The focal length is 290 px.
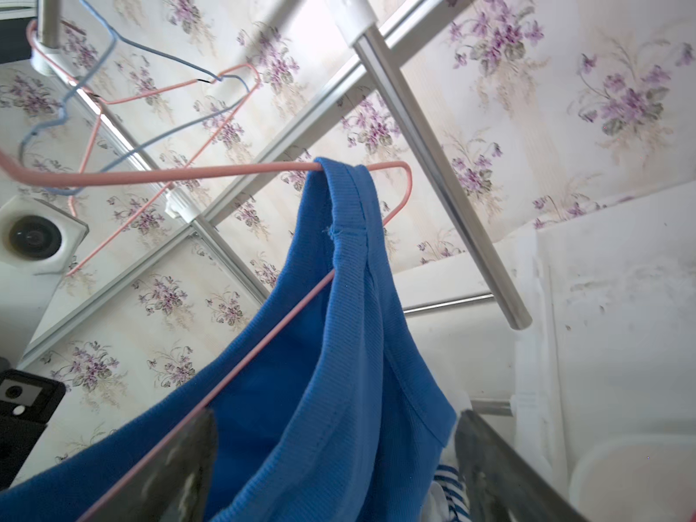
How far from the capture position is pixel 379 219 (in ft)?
0.57

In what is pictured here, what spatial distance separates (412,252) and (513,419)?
16.90 inches

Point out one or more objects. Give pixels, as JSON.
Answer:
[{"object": "pink hanger", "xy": [183, 174]}]

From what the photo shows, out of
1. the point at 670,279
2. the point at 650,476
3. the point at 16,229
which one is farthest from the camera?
the point at 670,279

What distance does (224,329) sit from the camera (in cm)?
93.5

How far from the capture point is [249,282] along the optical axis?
1.643 ft

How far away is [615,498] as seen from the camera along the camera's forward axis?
0.711 feet

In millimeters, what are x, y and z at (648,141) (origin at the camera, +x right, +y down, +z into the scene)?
(428, -159, 441)

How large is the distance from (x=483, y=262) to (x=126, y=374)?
2.817 ft

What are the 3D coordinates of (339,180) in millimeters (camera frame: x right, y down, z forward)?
(-5, -44, 170)

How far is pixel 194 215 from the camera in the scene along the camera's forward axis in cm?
45.0

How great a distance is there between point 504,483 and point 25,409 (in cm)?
21.7

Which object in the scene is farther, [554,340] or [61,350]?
[61,350]

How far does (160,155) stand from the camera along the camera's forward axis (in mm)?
827

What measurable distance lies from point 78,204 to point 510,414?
39.55 inches

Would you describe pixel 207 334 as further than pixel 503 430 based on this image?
Yes

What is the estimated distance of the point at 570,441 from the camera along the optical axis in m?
0.28

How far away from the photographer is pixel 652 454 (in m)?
0.20
